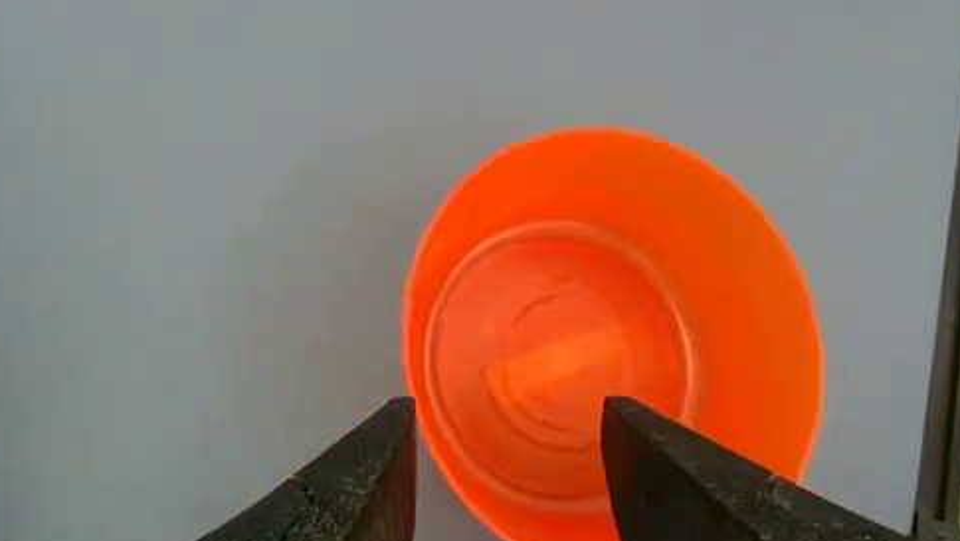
Lateral offset direction of the small red bowl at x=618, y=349 relative to the TCP: left or right?
right
Please report the distance between the lens and the small red bowl.
7.7 inches
